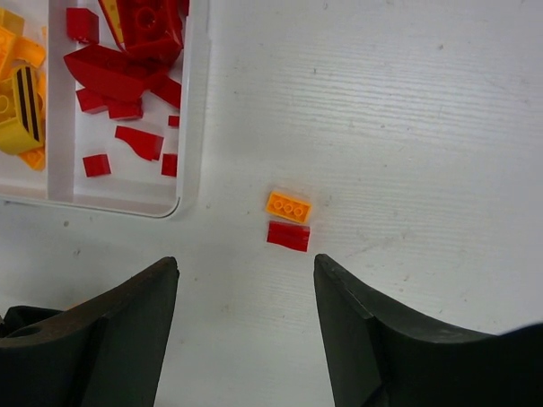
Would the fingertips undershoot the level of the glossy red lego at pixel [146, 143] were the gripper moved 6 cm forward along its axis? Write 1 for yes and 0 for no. 1
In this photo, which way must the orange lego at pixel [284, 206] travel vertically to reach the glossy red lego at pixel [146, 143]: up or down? up
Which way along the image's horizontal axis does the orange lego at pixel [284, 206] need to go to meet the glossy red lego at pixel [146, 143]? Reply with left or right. left
